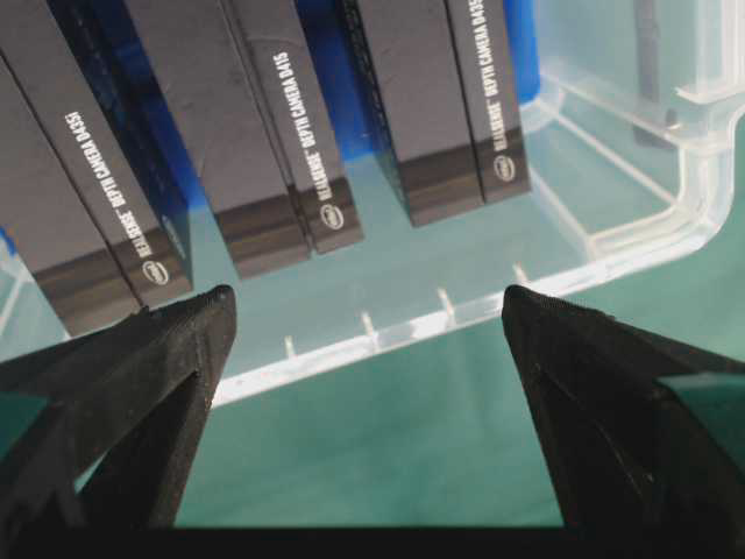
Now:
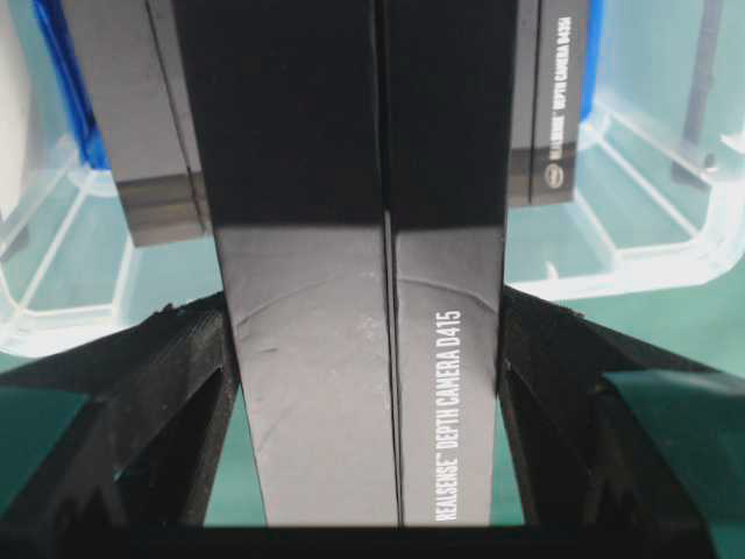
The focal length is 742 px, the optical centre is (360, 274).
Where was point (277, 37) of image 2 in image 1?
out of view
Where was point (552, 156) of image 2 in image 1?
[497, 147]
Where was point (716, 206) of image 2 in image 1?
[688, 166]
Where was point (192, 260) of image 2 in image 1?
hidden
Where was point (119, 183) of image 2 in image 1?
[36, 274]
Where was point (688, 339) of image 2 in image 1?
[705, 301]
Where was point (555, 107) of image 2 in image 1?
[488, 94]
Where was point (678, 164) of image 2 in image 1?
[639, 128]
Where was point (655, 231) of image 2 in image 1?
[629, 205]
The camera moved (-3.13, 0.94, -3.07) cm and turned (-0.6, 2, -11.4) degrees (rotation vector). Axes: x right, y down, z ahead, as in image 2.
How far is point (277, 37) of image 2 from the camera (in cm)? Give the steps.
Same point in image 1: out of view, so can't triangulate
Depth by eye ≈ 11.7 cm
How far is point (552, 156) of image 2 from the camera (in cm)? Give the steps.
Same point in image 1: (497, 147)
Lens distortion: small
Corrected for the turn = (497, 147) rotated by (0.6, -2, 11.4) degrees = (494, 167)
Disparity in x = 494 - 552 = -58 px
Pixels from centre = 494 - 360 = 134 px
Depth = (focal length × move right - pixels from centre × move ahead) / disparity = (742 × (-3.13) - 134 × (-3.07)) / (-58) = (-2322.46 - (-411.38)) / (-58) = -1911.08 / (-58) = 32.9 cm
